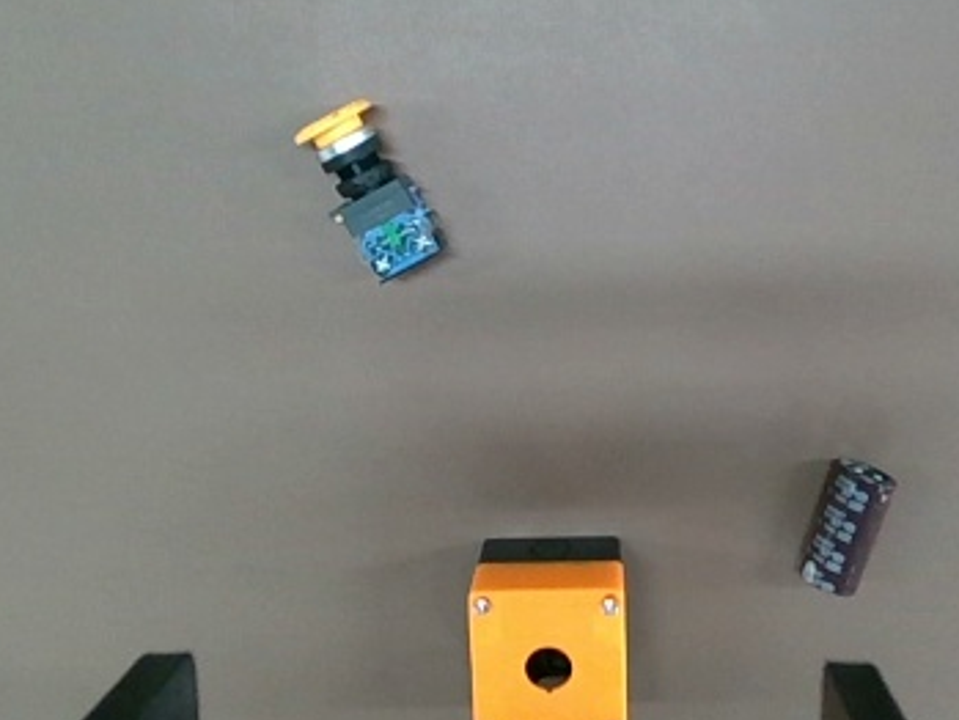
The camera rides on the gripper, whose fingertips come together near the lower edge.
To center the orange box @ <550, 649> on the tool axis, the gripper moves 4 millimetres to the left and 143 millimetres down.
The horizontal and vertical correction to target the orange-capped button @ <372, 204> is 85 millimetres to the left and 66 millimetres up.
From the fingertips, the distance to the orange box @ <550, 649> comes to 354 millimetres.
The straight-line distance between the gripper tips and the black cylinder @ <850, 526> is 380 millimetres.
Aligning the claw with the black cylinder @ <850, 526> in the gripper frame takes 141 millimetres to the right and 90 millimetres down.
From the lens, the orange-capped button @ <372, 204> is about 487 millimetres away.
